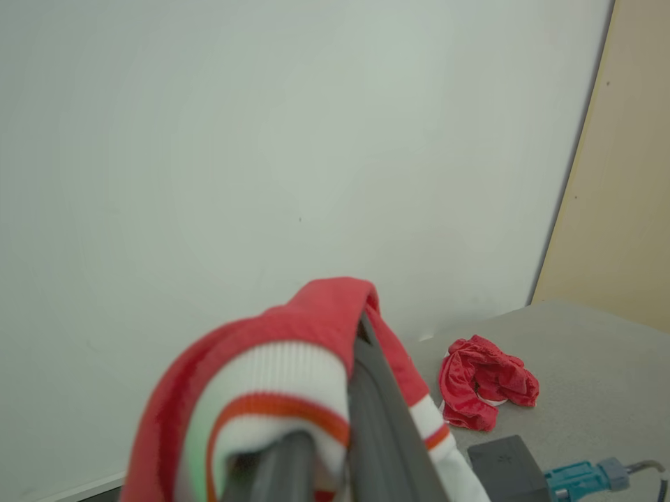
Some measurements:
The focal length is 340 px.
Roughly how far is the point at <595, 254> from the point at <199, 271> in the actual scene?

Roughly 61.3 in in a straight line.

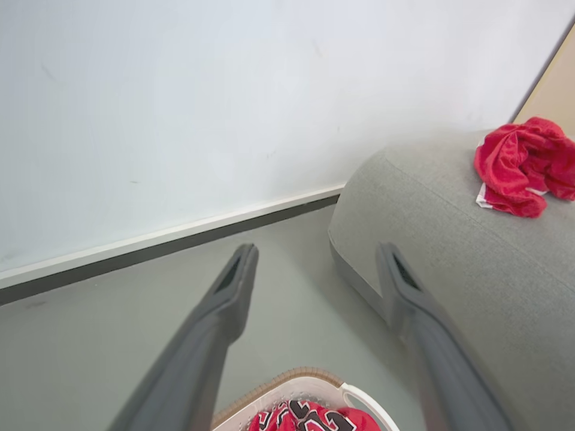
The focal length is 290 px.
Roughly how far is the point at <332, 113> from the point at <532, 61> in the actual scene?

Roughly 43.8 in in a straight line.

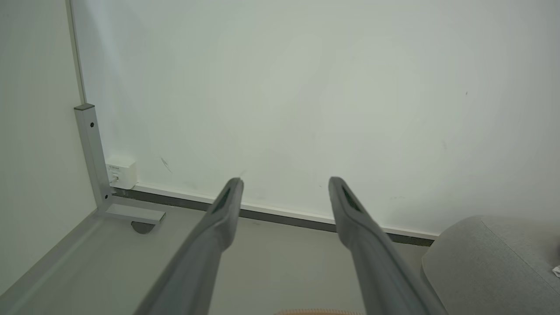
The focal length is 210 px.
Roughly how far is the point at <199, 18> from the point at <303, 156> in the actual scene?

Roughly 18.9 in in a straight line.

